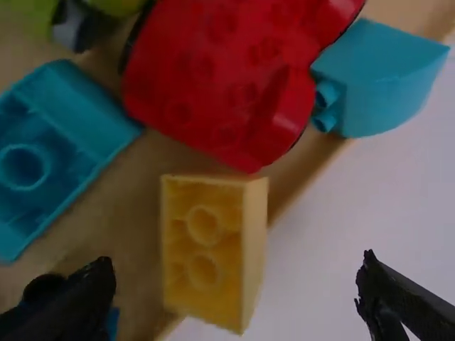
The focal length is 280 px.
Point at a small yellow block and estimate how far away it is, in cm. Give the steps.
Position in the image: (207, 251)
Endpoints: (209, 322), (214, 177)
Size in pixels = √((214 − 209)² + (322 − 177)²) = 145 px
Actual size ≈ 4.6 cm
Distance = focal length × actual size ÷ size in pixels = 280 × 4.6 ÷ 145 = 8.9 cm
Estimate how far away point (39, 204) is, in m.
0.082
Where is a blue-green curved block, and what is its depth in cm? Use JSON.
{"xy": [391, 79], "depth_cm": 8.9}
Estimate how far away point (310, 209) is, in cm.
13.2
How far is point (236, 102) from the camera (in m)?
0.089
